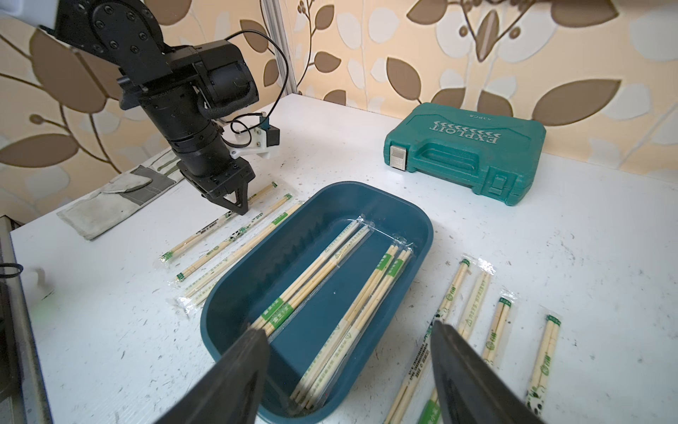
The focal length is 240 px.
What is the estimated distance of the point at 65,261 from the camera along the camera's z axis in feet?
1.24

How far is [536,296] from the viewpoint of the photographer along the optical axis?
27.5 centimetres

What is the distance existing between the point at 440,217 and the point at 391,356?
0.21 meters

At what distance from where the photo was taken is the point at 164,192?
48.5 centimetres

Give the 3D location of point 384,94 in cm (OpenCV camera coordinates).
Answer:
(11.1, -29.0, 64.9)

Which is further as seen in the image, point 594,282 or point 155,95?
point 594,282

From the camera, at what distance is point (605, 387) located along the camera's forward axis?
21.3cm

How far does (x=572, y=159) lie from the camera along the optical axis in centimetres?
44.0

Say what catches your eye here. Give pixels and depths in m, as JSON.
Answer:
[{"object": "table", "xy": [523, 311], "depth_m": 0.265}, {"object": "folded grey cloth", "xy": [109, 198], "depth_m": 0.478}]

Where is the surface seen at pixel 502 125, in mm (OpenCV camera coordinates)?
(294, -144, 441)

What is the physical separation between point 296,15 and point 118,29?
61.7 cm

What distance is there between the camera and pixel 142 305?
12.29 inches

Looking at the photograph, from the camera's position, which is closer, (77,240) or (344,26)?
(77,240)

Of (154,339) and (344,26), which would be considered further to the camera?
(344,26)

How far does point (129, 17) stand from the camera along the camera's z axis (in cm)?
21.7

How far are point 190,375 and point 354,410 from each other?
17.6 centimetres

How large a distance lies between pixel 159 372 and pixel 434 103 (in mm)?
619

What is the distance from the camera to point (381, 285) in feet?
0.98
